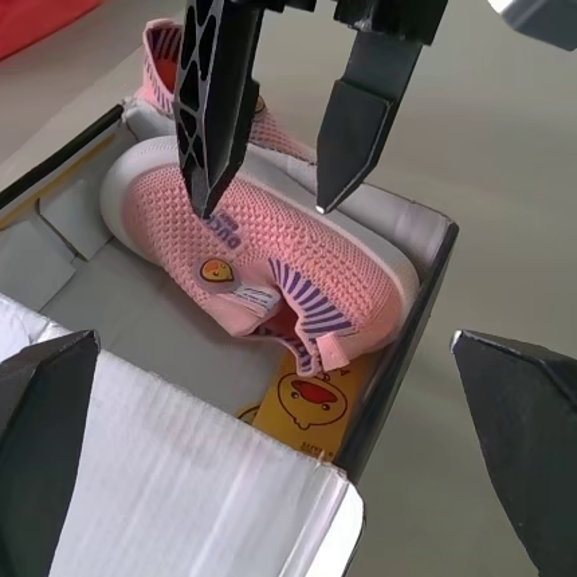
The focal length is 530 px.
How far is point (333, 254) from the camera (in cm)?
22.7
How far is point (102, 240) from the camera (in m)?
0.289
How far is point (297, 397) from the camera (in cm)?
24.1
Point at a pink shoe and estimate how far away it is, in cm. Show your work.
Position in the image: (285, 274)
Edge pixels: (211, 314), (298, 184)
Apparent size = sqrt((298 - 211)^2 + (314 - 184)^2) = 156 px
True size ≈ 7.3 cm
Depth = focal length * true size / apparent size = 530 * 7.3 / 156 = 24.8 cm
